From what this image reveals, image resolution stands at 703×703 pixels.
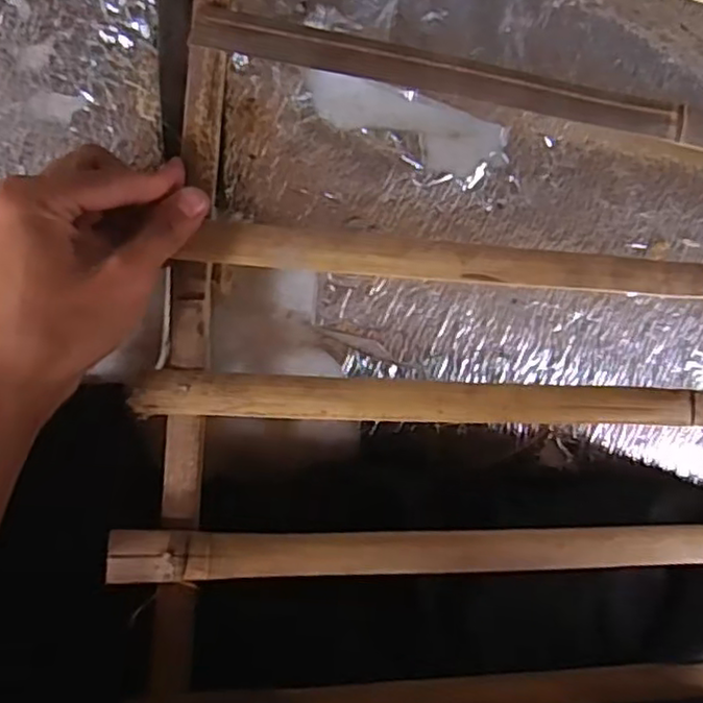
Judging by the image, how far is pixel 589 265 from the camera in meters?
0.39

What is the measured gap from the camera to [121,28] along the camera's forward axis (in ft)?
1.27

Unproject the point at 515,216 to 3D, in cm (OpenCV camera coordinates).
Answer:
(10.4, -8.5, 41.8)

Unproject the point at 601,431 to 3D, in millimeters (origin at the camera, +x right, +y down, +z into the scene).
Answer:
(171, 53, 461)

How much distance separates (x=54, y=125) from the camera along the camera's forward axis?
1.288ft

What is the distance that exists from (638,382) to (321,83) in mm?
279

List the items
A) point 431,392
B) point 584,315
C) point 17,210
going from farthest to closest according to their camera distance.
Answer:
1. point 584,315
2. point 431,392
3. point 17,210

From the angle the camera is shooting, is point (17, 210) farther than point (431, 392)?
No

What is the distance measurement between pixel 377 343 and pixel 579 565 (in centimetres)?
17.9

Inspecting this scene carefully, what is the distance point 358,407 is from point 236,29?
21.4 centimetres

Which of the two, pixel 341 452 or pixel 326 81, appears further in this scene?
pixel 341 452

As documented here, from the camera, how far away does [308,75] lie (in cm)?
40.1

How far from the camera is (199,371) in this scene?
15.07 inches

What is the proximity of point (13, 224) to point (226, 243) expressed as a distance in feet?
0.33

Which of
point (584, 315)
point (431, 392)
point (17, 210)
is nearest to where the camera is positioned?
point (17, 210)

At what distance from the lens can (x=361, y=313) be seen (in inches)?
16.57

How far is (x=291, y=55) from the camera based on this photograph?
0.37 metres

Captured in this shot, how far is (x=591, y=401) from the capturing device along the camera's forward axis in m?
0.39

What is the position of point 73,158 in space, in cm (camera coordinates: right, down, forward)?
(-14.1, -10.0, 36.0)

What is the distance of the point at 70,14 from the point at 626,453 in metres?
0.44

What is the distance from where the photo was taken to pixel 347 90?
0.40 metres

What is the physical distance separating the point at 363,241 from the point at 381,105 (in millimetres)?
87

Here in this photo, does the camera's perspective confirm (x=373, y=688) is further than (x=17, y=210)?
Yes
